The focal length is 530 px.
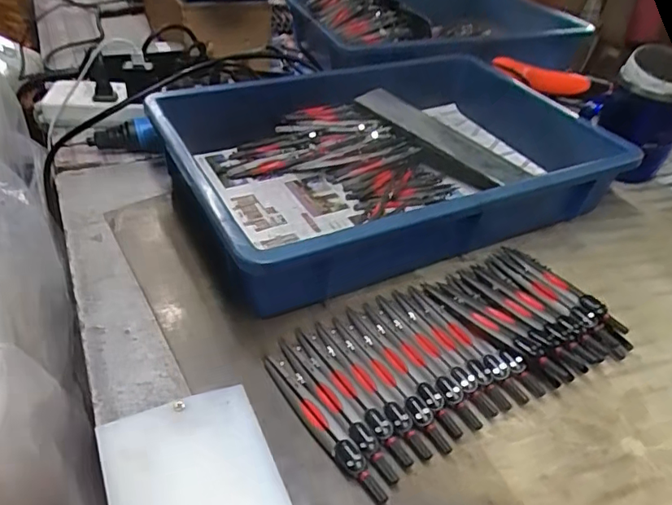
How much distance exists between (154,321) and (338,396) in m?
0.16

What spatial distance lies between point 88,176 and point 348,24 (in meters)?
0.46

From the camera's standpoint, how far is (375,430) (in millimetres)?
335

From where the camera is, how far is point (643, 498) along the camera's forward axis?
0.33 meters

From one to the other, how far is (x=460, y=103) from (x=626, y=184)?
0.763 ft

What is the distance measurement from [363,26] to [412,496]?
0.66 metres

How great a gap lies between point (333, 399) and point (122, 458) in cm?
13.4

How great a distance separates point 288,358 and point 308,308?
0.183ft

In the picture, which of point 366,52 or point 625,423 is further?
point 366,52

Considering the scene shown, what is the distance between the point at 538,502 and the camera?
32.3cm

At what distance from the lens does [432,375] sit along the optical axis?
0.38 meters

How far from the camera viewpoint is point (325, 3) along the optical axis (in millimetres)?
848

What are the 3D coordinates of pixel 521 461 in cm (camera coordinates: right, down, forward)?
(12.1, 13.6, 34.3)

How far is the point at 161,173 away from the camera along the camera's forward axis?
57.4cm

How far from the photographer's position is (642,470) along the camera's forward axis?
13.61 inches

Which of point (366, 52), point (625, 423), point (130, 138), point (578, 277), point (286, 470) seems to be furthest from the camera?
point (366, 52)

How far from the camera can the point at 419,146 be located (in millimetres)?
591

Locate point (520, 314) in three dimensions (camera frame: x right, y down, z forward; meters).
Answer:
(0.148, 0.050, 0.424)

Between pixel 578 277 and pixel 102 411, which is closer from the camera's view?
pixel 102 411

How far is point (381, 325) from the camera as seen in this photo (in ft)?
1.36

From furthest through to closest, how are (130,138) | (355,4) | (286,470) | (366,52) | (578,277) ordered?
(355,4), (366,52), (130,138), (578,277), (286,470)

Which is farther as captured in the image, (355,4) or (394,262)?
(355,4)

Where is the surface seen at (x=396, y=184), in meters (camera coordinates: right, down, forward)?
(0.064, -0.072, 0.559)
